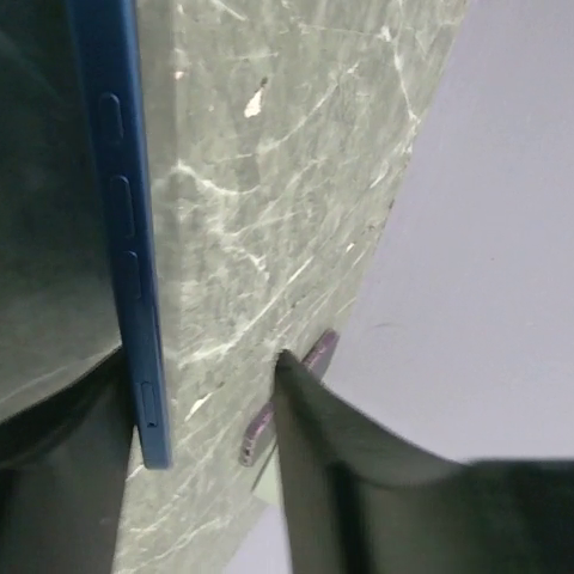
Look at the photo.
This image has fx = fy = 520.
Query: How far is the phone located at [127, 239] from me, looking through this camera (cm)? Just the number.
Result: 9.1
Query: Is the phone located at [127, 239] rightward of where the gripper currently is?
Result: Nope
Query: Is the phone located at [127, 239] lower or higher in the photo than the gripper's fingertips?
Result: Higher
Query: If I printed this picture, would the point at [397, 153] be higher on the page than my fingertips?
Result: Yep
